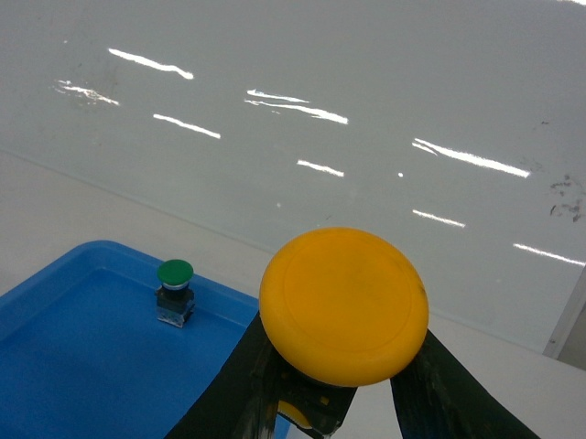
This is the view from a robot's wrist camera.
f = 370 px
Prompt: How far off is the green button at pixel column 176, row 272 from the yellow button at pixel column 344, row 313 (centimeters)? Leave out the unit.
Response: 35.1

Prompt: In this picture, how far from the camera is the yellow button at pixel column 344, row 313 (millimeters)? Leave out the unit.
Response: 71

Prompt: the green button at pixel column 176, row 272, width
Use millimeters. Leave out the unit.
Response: 36

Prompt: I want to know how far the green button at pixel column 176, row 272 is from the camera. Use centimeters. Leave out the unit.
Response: 39.2

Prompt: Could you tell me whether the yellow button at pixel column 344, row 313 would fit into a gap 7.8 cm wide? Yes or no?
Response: Yes

